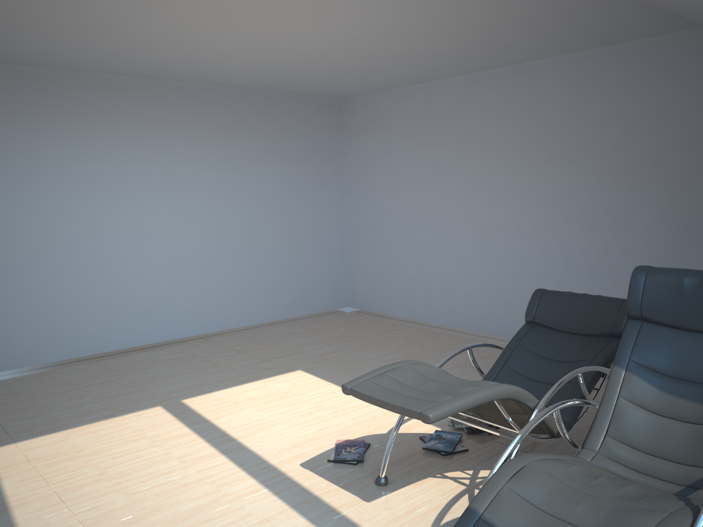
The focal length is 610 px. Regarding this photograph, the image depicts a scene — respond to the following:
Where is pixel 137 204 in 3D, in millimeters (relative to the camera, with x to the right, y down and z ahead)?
(-2315, -643, 6592)

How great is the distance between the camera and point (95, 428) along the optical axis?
14.6 feet

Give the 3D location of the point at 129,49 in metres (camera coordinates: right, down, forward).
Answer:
(-1.91, -1.84, 5.24)

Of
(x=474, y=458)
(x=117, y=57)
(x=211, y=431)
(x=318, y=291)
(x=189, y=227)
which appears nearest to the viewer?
(x=474, y=458)

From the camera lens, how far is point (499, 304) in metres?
6.72

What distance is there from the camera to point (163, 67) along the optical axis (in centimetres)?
600

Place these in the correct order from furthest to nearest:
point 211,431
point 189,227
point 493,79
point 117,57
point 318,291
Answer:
point 318,291 → point 189,227 → point 493,79 → point 117,57 → point 211,431

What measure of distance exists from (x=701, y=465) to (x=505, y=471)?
0.90 metres

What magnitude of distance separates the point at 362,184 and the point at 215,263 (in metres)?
2.28

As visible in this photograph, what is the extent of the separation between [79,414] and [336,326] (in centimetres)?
351

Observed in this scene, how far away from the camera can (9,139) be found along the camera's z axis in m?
5.74

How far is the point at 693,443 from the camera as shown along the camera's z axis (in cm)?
269

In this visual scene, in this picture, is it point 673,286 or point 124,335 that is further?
point 124,335

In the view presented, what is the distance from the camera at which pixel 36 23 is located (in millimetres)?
4398

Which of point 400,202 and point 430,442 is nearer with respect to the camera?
point 430,442

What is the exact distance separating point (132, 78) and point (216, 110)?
1008mm

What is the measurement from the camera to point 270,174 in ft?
25.2

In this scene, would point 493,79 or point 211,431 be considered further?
point 493,79

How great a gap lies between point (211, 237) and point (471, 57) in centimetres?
353

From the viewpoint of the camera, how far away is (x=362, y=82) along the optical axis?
7.10 meters

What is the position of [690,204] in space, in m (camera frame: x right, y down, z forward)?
(2.87, -0.50, 5.14)

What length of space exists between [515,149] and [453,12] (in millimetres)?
2329

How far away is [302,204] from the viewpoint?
26.3ft
